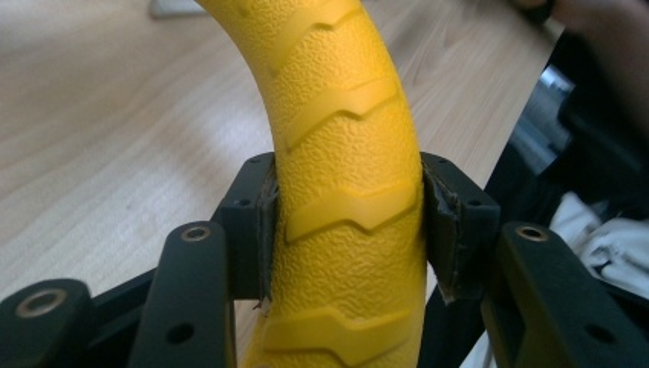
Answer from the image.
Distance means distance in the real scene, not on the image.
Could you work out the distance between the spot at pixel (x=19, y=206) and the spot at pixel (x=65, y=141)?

approximately 3.8 centimeters

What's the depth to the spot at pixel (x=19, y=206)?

approximately 16.0 centimeters

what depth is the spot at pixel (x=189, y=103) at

approximately 21.0 centimeters

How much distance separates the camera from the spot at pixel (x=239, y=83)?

approximately 22.9 centimeters

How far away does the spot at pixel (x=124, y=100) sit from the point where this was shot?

approximately 19.6 centimeters

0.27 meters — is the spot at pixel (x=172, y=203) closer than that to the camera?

yes

